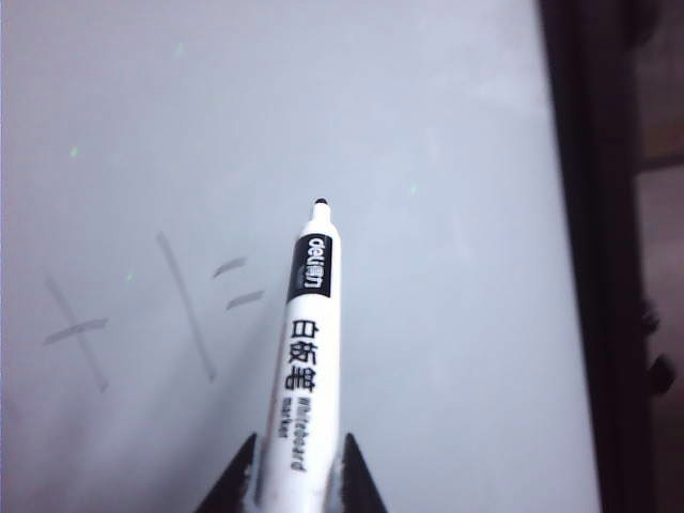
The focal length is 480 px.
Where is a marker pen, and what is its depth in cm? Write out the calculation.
Position in the image: (305, 364)
Endpoints: (281, 354), (340, 363)
Size in pixels = √((340 - 281)² + (363 - 354)²) = 60 px
Real size ≈ 1.3 cm
Distance = focal length · real size / size in pixels = 480 · 1.3 / 60 = 10.4 cm
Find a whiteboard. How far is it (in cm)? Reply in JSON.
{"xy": [449, 128], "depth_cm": 29.1}
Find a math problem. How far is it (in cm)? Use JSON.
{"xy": [187, 305], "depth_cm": 36.0}
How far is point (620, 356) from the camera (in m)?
0.325
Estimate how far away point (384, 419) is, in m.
0.387
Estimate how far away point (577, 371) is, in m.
0.351
